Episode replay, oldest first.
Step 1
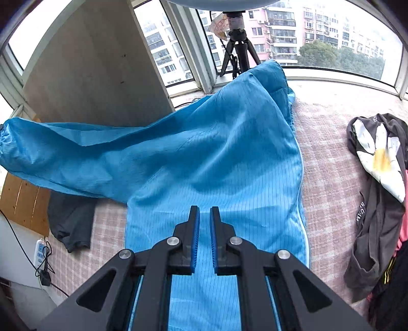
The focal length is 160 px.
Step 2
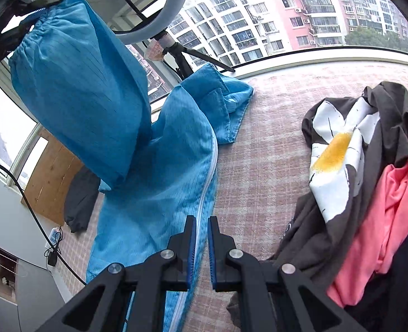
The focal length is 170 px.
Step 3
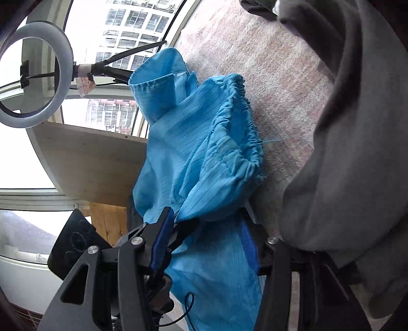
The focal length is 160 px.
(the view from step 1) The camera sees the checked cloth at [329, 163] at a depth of 24 centimetres.
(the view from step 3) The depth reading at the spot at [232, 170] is 9 centimetres.
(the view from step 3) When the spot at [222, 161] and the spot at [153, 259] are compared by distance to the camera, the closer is the spot at [153, 259].
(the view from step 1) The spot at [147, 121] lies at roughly 35 centimetres from the camera.
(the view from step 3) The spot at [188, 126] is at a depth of 16 centimetres.
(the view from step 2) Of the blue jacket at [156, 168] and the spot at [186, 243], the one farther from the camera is the blue jacket at [156, 168].
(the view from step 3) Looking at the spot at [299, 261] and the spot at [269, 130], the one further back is the spot at [269, 130].
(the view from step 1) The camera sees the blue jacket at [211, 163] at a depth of 26 centimetres.
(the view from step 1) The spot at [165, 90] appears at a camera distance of 29 centimetres.
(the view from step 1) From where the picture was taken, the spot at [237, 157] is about 25 centimetres away.
